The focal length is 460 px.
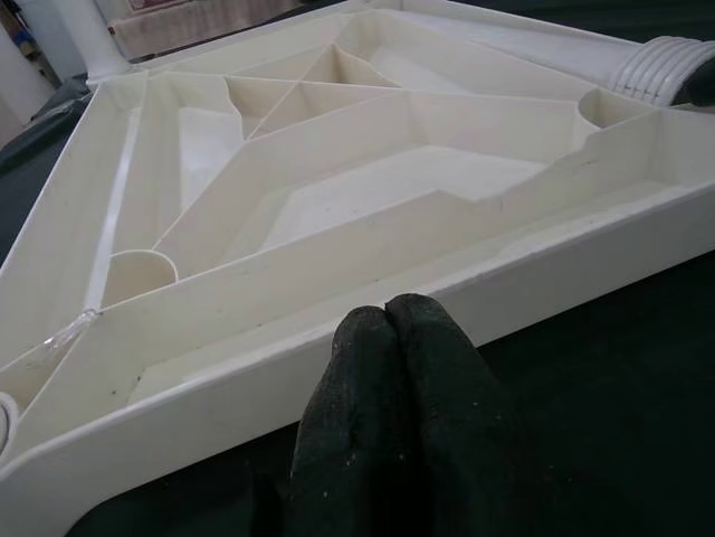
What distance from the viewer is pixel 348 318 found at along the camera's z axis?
0.09 m

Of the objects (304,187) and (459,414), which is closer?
(459,414)

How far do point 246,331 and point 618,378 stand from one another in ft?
0.36

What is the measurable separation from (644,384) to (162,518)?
5.02 inches

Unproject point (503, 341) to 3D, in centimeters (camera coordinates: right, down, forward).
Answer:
(4.1, 2.2, 13.3)

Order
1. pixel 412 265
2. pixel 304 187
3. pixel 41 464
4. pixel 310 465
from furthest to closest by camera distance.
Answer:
pixel 304 187
pixel 412 265
pixel 41 464
pixel 310 465

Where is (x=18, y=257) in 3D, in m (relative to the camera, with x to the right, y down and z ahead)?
(-0.118, -0.003, 0.156)

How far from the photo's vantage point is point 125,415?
0.10 meters

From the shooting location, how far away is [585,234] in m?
0.12

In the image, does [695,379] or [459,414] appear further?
[695,379]

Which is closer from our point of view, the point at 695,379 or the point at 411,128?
the point at 695,379

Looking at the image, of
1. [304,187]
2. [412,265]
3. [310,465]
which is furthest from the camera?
[304,187]

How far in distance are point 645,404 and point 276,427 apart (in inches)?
3.78

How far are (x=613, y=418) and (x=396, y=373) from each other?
0.255ft

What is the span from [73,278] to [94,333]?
0.06m

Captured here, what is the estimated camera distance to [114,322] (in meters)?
0.13

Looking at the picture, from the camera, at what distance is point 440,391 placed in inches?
2.54

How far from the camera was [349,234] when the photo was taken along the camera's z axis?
0.462 ft

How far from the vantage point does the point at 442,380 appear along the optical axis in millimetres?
66

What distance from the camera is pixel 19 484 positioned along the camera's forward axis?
3.93 inches

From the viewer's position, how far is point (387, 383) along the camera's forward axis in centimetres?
6.7

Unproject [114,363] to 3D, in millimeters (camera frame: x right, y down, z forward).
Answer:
(-71, 28, 131)
